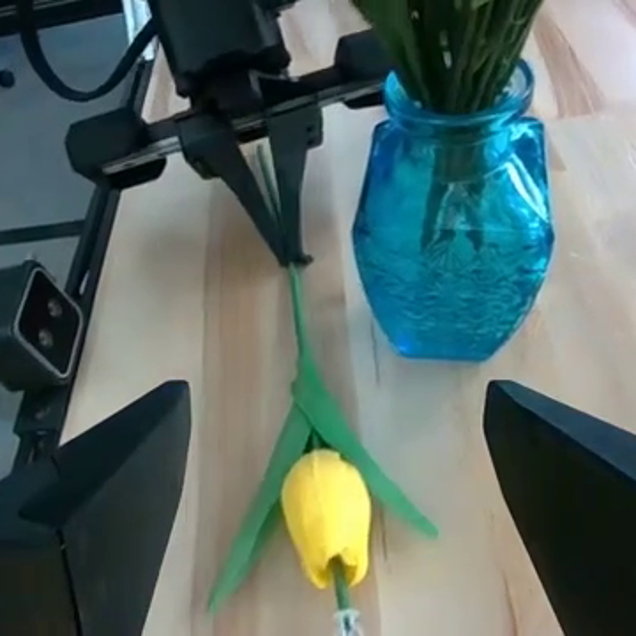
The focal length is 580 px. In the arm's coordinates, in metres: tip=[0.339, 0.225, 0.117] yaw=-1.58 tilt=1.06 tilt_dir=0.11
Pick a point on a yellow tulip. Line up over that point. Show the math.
Yellow tulip: pixel (329, 513)
Going straight down, the gripper lands at: (399, 587)
Gap right in the picture ≈ -0.019 m
Gap up in the picture ≈ 0.016 m
Picture right, in the arm's axes = (cos(yaw), sin(yaw)) = (cos(-1.58), sin(-1.58)) = (-0.009, -1.000)
Picture up, in the arm's axes = (-sin(yaw), cos(yaw)) = (1.000, -0.009)
Move = gap right × picture right + gap up × picture up = -0.019 × (-0.009, -1.000) + 0.016 × (1.000, -0.009) = (0.016, 0.019) m
Goal = tip + move = (0.339, 0.225) + (0.016, 0.019) = (0.355, 0.244) m
Length of the move = √(0.016² + 0.019²) = 0.025 m
Lined up before moving (within 0.02 m)? 0.025 ≥ 0.02, so no
